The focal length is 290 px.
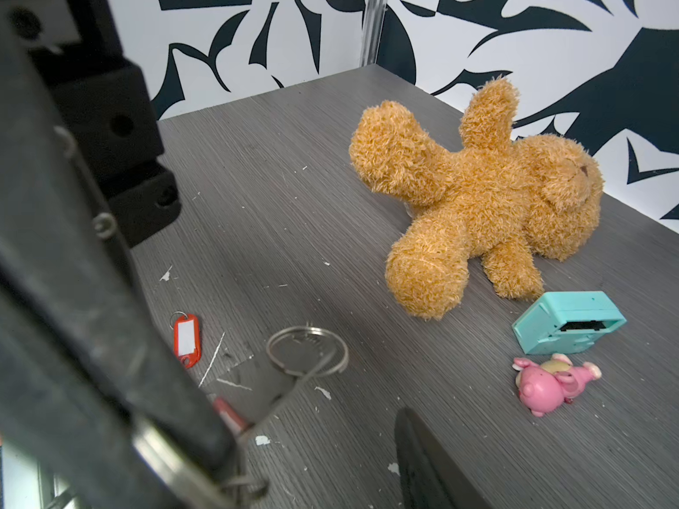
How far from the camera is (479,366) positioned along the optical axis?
0.29 metres

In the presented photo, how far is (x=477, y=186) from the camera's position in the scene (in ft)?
1.04

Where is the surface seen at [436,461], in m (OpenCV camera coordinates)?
(0.023, 0.046, 0.070)

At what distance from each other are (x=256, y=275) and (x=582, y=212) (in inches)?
14.30

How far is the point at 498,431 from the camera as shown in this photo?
0.26 metres

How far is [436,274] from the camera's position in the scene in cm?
24.5

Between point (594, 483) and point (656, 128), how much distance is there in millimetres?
472

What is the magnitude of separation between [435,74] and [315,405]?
692mm

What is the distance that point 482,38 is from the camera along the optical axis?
0.58 metres

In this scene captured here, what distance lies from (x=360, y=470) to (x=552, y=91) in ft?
2.04

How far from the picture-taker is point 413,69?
70.4 cm

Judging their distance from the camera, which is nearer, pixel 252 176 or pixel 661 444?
pixel 661 444

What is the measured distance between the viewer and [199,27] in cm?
51.6

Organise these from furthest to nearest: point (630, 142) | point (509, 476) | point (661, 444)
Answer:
point (630, 142) > point (661, 444) > point (509, 476)

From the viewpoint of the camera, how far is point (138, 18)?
45.4 centimetres

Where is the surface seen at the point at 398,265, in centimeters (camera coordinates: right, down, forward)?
(5.1, 1.0, 26.3)

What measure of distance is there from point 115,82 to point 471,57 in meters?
0.70

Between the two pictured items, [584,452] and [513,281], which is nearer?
[584,452]

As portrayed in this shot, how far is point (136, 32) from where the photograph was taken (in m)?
0.46

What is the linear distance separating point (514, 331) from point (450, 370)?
85mm

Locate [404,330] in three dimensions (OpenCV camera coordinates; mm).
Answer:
(64, 73, 302)

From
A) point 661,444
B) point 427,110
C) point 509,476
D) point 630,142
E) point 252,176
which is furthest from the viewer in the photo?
point 427,110

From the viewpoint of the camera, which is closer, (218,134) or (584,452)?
(584,452)
